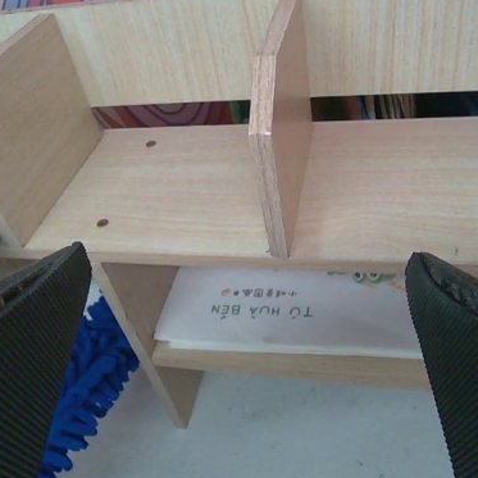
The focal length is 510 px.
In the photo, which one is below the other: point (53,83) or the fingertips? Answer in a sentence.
In the photo, the fingertips are below point (53,83).

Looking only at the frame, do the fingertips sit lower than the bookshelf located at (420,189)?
Yes.

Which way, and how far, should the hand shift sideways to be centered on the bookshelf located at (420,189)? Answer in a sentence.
To be in line with the bookshelf located at (420,189), the fingertips should slide 108 mm right.

